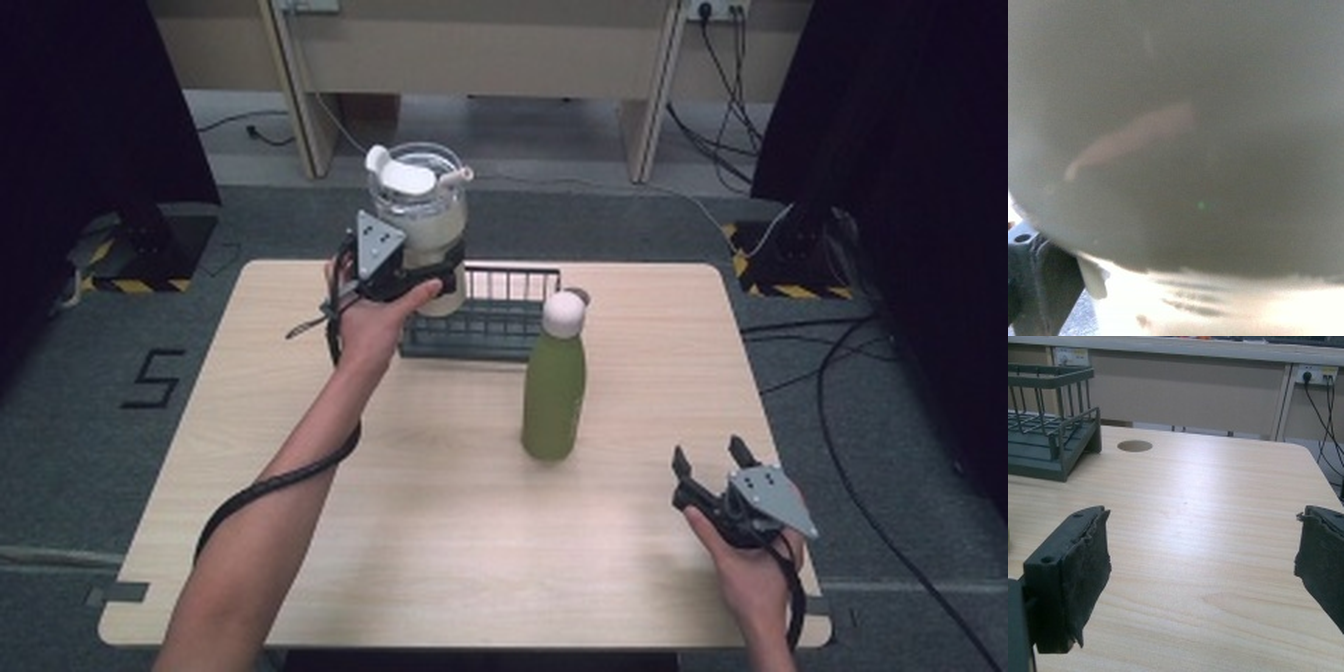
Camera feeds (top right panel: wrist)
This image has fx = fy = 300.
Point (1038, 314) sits 79 millimetres from the camera.
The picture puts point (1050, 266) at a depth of 81 millimetres.
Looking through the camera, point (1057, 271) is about 83 millimetres away.
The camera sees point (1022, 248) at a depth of 76 millimetres.
